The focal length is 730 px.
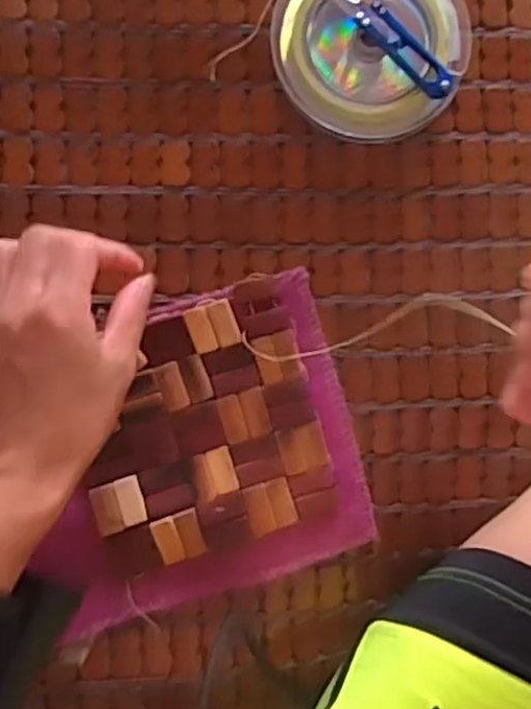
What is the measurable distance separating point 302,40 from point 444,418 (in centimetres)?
24.4

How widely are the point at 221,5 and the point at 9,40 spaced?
5.02 inches

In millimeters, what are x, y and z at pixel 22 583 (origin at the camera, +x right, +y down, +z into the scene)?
(-110, 104, 352)

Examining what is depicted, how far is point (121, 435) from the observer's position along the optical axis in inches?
17.50

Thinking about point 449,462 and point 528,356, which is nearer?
point 528,356

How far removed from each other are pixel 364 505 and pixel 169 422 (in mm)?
129

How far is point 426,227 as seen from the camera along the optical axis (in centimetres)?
44.0

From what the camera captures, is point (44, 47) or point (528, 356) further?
point (44, 47)

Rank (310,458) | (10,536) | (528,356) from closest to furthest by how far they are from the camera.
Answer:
(528,356), (10,536), (310,458)

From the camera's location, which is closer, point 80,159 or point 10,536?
point 10,536

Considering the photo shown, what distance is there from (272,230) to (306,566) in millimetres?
208

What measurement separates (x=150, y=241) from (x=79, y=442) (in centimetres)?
14.9

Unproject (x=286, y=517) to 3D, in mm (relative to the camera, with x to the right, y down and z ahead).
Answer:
(14, 97, 438)

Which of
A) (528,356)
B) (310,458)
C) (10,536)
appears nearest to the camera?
(528,356)

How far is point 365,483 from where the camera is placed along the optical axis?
1.474ft

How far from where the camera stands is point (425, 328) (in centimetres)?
44.3

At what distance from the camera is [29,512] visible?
0.333 metres

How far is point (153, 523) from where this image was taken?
1.448 feet

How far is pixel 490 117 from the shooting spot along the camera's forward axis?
1.426ft

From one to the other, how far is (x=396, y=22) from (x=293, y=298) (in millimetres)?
173

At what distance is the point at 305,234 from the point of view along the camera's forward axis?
444mm

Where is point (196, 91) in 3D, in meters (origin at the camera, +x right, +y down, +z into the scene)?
(-0.041, -0.160, 0.449)

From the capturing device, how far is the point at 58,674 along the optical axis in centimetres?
45.3
